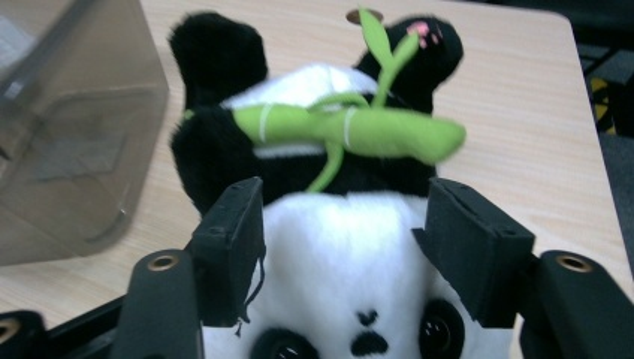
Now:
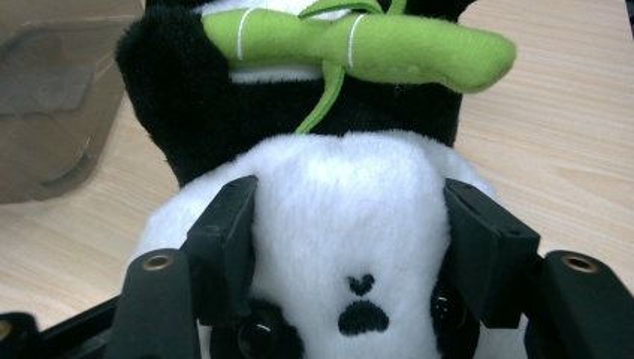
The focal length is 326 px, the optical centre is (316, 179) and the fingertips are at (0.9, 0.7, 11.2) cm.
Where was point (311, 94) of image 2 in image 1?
[318, 165]
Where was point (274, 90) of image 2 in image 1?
[290, 162]
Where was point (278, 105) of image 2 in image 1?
[293, 173]
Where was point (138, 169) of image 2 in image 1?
[167, 225]
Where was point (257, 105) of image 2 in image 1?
[276, 174]
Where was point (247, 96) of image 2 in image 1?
[268, 168]
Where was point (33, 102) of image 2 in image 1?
[79, 165]
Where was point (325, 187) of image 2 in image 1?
[340, 238]
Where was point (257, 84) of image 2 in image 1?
[277, 159]
